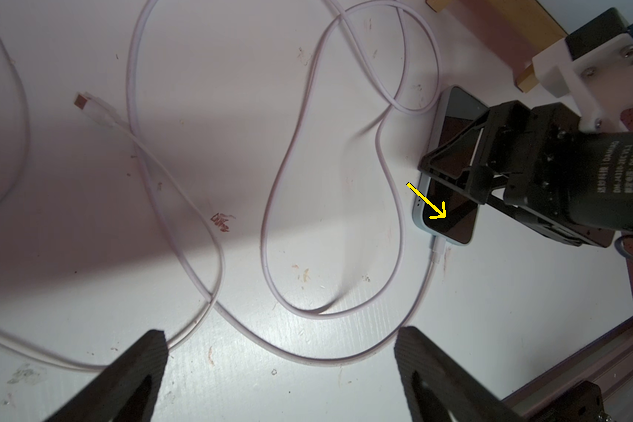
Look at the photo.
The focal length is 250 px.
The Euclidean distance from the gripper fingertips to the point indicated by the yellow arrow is 22.6 centimetres.
